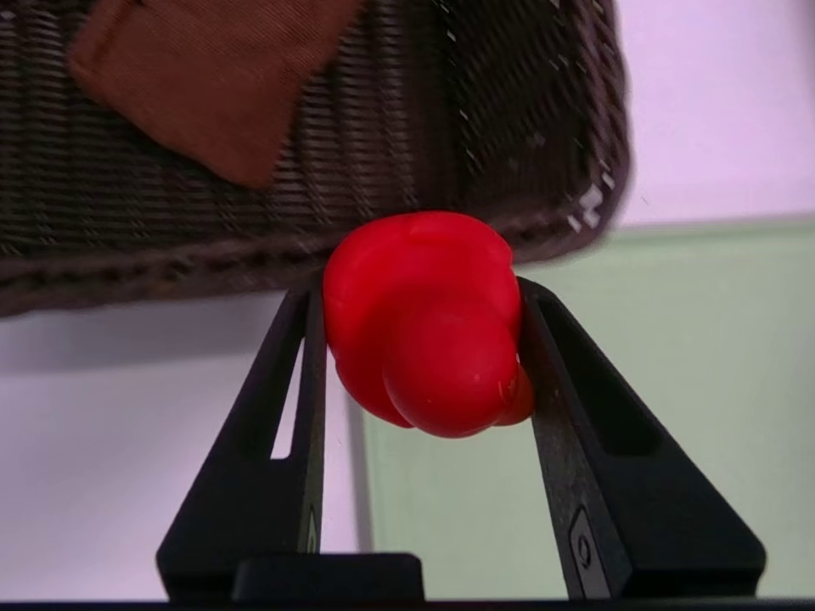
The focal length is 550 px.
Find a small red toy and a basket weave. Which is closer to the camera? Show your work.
Small red toy: at (422, 304), depth ≈ 11.0 cm
Basket weave: at (19, 209), depth ≈ 25.7 cm
Depths: 11.0 < 25.7
Answer: small red toy
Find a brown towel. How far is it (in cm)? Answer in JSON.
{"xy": [199, 66], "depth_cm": 22.2}
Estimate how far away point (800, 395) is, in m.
0.267
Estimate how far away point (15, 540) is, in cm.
24.3
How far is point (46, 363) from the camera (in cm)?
25.8
